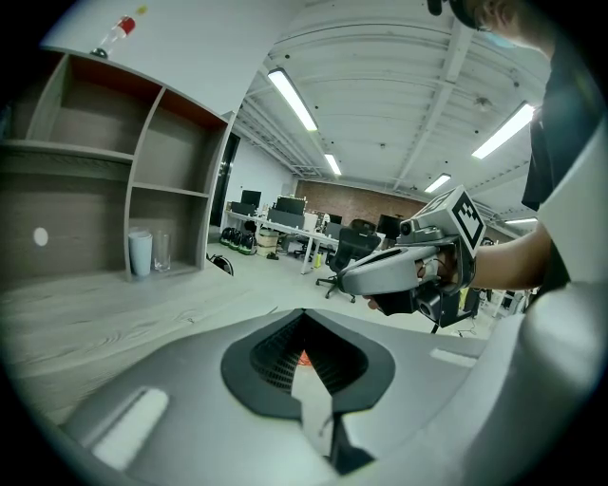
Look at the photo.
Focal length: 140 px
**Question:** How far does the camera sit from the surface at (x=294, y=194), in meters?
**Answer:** 5.544

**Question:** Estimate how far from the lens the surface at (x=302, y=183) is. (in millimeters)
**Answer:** 5244

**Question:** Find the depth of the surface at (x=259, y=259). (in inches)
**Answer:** 108.4

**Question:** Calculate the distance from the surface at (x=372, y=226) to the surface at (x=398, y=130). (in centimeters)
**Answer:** 194.3

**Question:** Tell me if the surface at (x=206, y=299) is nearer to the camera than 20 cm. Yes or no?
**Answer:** no

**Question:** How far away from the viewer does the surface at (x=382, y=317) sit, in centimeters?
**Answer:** 163.0

